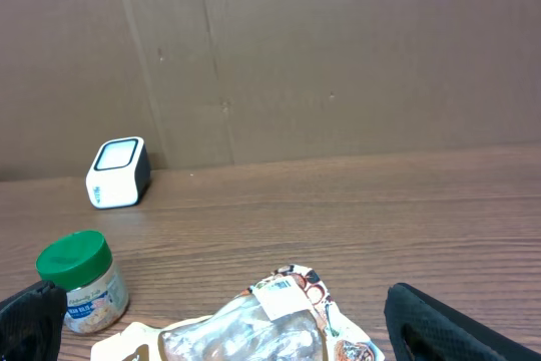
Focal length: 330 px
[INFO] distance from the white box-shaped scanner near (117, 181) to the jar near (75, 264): 26.9 cm
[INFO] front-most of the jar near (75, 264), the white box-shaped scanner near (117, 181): The jar
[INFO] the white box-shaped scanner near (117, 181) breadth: 11.2 cm
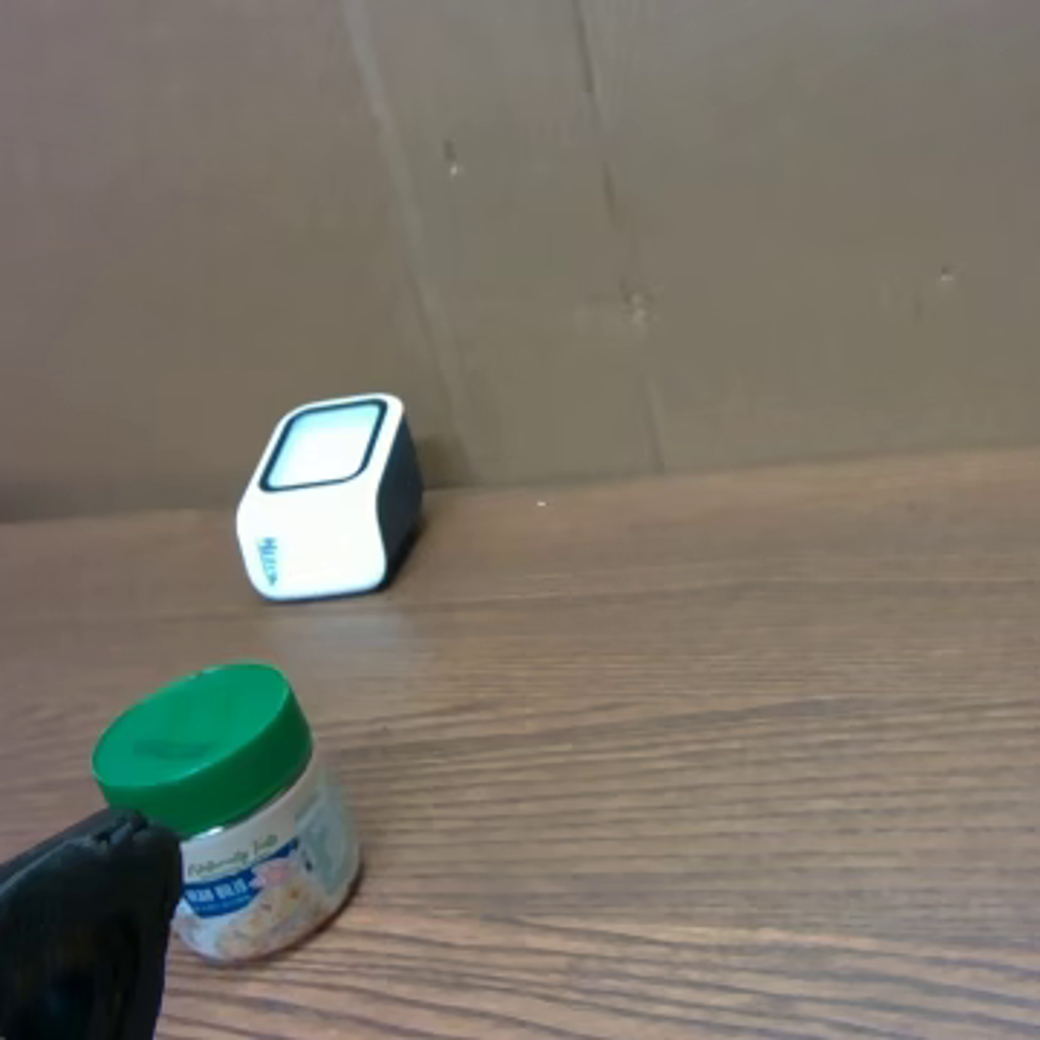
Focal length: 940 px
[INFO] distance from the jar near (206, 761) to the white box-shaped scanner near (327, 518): 26.9 cm
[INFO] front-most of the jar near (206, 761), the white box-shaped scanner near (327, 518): The jar
